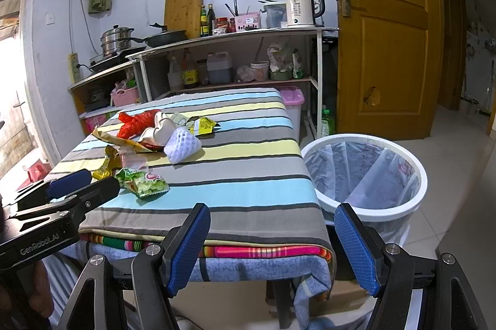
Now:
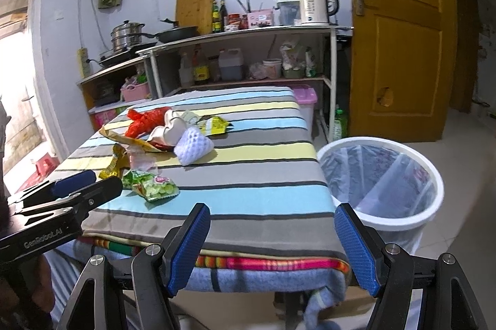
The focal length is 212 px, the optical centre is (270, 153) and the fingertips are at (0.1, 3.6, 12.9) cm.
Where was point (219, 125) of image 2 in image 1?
[206, 125]
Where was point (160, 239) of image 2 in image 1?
[152, 232]
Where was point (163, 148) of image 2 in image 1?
[154, 148]
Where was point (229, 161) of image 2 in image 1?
[216, 159]
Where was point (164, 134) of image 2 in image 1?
[154, 134]
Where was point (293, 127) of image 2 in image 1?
[279, 126]
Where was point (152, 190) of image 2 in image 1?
[144, 187]
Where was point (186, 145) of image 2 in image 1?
[175, 144]
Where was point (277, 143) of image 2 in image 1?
[262, 140]
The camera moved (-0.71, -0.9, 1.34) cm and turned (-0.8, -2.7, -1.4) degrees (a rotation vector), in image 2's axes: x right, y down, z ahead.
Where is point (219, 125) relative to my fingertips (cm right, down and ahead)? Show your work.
In image 1: (206, 125)
Lens distortion: small
Without the rotation = (206, 125) rotated by (0.8, 2.7, 1.4) degrees = (217, 121)
Shift in y = 121 - 125 = -4 px, too small to triangulate
Depth ≈ 35.9 cm
Right of the camera ≈ -9.0 cm
Down from the camera ≈ -4.9 cm
Offset = (right, down, depth) - fingertips = (-9.0, -4.9, 35.9) - (0.1, 3.6, 12.9) = (-9.1, -8.5, 23.0) cm
Between the fingers? no
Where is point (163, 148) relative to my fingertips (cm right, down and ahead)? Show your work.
In image 1: (154, 148)
Lens distortion: too large to triangulate
Depth ≈ 30.4 cm
Right of the camera ≈ -16.8 cm
Down from the camera ≈ -0.7 cm
Offset = (right, down, depth) - fingertips = (-16.8, -0.7, 30.4) - (0.1, 3.6, 12.9) = (-16.9, -4.3, 17.5) cm
Between the fingers? no
